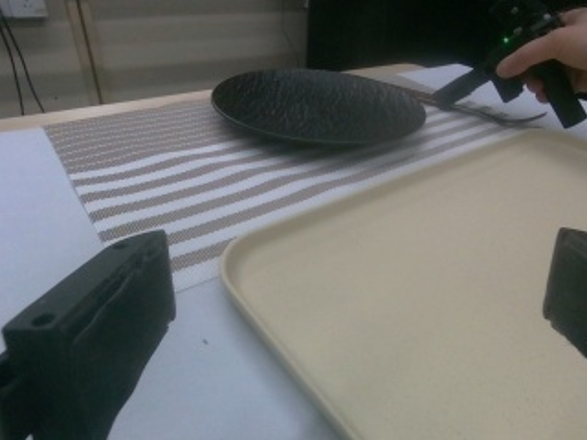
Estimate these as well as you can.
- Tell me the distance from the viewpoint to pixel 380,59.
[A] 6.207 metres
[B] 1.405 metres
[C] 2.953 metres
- [B] 1.405 metres
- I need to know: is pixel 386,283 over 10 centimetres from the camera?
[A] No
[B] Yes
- [B] Yes
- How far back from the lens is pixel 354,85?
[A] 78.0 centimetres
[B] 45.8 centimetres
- [B] 45.8 centimetres
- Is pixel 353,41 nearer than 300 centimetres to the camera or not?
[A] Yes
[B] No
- [A] Yes
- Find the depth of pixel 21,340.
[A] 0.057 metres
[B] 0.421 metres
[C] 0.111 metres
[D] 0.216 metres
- [A] 0.057 metres
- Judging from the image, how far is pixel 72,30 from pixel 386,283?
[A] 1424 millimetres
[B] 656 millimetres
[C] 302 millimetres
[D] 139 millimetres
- [A] 1424 millimetres
